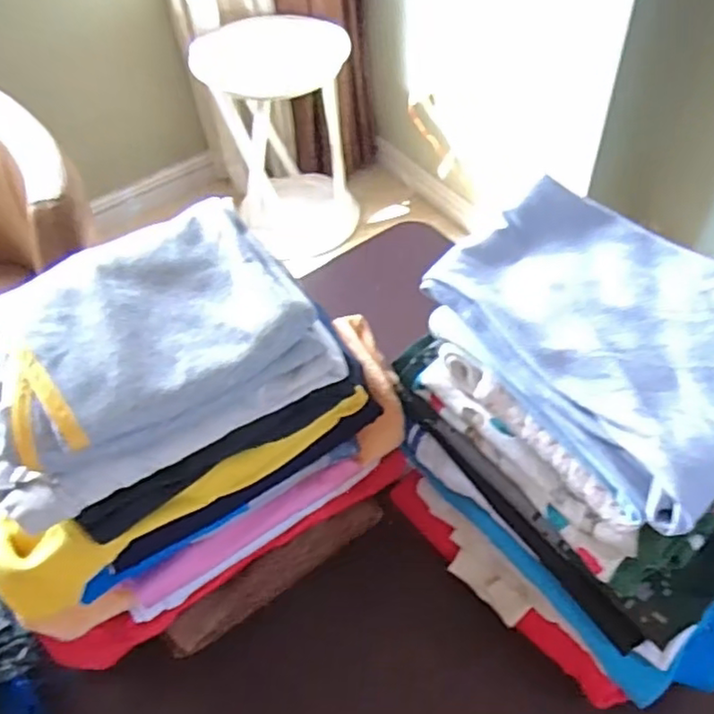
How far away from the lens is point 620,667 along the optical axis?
46.9 cm

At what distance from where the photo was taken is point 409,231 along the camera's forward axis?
3.311 ft

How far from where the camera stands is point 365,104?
2.276 meters

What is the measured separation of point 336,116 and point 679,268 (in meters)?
1.790

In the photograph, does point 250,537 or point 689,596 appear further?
point 250,537

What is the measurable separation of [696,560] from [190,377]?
0.365 m

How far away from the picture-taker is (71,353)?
405mm

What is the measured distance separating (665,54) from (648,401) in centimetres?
157.7

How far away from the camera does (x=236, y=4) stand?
77.80 inches

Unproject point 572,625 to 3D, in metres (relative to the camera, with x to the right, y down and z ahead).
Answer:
(0.173, 0.217, 0.503)

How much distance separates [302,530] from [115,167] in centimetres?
196.7

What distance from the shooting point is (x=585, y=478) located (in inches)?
15.85

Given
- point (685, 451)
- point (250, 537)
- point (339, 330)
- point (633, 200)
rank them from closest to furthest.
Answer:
1. point (685, 451)
2. point (250, 537)
3. point (339, 330)
4. point (633, 200)

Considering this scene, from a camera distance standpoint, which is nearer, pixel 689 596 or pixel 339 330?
pixel 689 596

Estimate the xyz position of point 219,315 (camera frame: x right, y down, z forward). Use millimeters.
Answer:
(-91, -27, 440)

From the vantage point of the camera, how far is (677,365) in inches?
15.29

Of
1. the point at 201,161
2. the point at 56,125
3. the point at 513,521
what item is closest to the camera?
the point at 513,521

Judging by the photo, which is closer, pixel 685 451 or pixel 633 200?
pixel 685 451

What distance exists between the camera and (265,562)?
23.19 inches

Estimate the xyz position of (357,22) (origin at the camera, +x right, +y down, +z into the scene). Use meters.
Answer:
(0.003, -1.029, 2.065)

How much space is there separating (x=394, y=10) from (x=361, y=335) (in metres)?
1.705

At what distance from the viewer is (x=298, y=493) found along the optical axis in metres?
0.559

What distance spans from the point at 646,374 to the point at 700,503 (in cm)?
8.5
